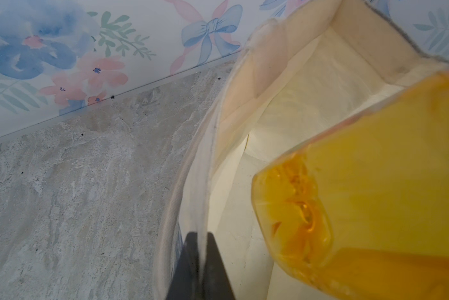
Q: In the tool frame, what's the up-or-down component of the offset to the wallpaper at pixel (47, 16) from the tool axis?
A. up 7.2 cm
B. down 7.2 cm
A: A.
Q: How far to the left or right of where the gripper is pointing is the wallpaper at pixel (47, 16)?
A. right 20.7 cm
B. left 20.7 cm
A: B.
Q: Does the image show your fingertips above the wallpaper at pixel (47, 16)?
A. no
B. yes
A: A.
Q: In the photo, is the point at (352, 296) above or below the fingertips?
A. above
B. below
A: B.
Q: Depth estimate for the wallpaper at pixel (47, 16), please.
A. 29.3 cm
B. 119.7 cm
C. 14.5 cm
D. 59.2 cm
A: A.
